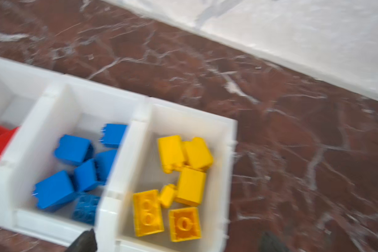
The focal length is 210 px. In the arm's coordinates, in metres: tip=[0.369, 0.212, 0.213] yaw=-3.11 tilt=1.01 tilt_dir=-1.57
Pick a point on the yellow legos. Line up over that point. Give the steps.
Yellow legos: pixel (185, 185)
Going straight down, the gripper lands at: (165, 249)
Gap right in the picture ≈ 0.025 m
Gap up in the picture ≈ 0.069 m
Picture right, in the arm's axes = (cos(yaw), sin(yaw)) = (cos(-3.11), sin(-3.11)) = (-1.000, -0.032)
Picture up, in the arm's axes = (-sin(yaw), cos(yaw)) = (0.032, -1.000)
Move = gap right × picture right + gap up × picture up = 0.025 × (-1.000, -0.032) + 0.069 × (0.032, -1.000) = (-0.023, -0.070) m
Target = tip + move = (0.369, 0.212) + (-0.023, -0.070) = (0.346, 0.142) m
Length of the move = √((-0.023)² + (-0.070)²) = 0.074 m
Lined up before moving (within 0.02 m)? 0.074 ≥ 0.02, so no
